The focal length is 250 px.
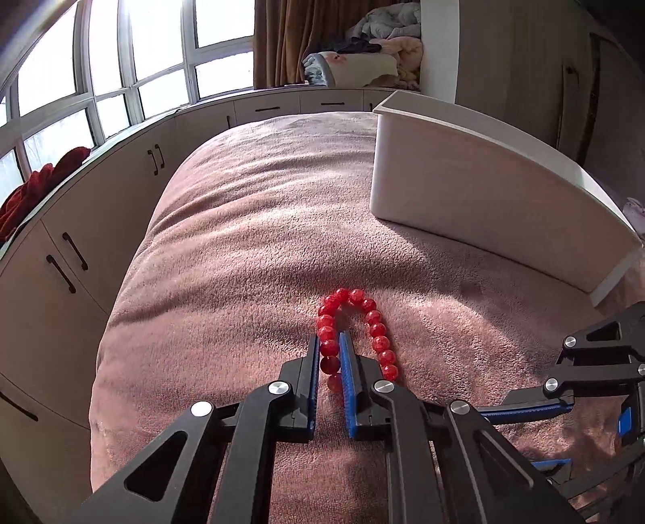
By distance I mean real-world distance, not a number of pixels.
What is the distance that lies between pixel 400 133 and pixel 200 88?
6.800ft

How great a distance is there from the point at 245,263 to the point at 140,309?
99mm

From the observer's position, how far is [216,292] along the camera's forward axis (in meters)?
0.163

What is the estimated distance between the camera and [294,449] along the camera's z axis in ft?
0.332

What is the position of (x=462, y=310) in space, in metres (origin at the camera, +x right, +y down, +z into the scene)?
(0.096, 0.022, 0.154)

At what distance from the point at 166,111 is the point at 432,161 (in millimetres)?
2211

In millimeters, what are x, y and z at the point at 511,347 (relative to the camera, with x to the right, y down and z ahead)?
(128, 48, 130)

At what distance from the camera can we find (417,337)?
143 millimetres

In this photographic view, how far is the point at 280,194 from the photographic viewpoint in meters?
0.237

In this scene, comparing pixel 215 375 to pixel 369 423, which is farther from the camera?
pixel 215 375

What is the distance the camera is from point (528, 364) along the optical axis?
121 mm

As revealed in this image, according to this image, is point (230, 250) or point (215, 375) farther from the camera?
point (230, 250)

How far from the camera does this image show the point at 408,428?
59mm

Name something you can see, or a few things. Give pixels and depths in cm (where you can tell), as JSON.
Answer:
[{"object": "red bead bracelet", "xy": [372, 319]}, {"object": "white box", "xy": [475, 177], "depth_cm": 14.7}, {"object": "bed", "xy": [250, 242], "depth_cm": 19.4}]

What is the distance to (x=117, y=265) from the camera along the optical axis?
23.86 inches

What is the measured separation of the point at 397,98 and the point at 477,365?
27.5 cm

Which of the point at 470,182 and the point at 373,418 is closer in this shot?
the point at 373,418

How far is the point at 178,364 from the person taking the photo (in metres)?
0.128
